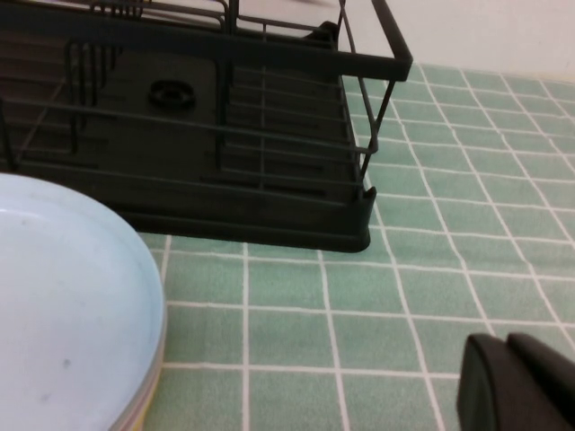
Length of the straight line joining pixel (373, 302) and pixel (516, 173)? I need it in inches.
8.9 inches
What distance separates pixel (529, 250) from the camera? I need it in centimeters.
41.5 centimeters
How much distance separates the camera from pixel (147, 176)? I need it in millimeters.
382 millimeters
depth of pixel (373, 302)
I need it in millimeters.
353 millimeters
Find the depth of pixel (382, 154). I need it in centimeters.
47.9 centimeters
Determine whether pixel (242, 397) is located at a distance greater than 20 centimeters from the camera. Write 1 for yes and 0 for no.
1
